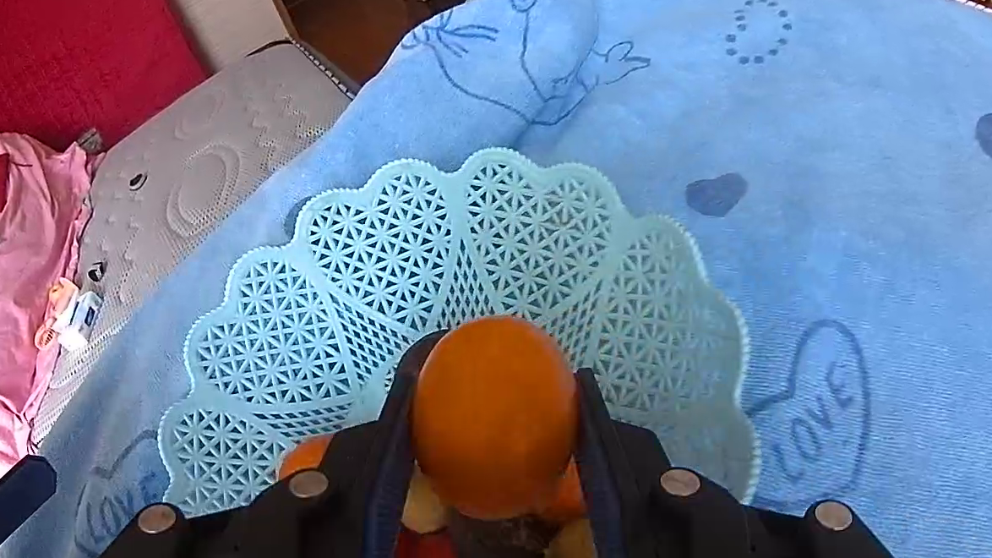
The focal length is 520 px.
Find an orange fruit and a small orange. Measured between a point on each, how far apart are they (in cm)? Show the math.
Orange fruit: pixel (496, 397), depth ≈ 9.6 cm
Small orange: pixel (566, 505), depth ≈ 14.4 cm
Offset in the image plane ≈ 5.4 cm
Depth offset = 14.4 − 9.6 = 4.8 cm
Straight-line distance = √(offset in the image plane² + depth offset²) = √(5.4² + 4.8²) = 7.2 cm
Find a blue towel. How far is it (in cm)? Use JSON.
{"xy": [928, 203], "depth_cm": 19.4}
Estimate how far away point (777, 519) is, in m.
0.070
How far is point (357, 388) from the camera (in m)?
0.222
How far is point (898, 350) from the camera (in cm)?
16.2
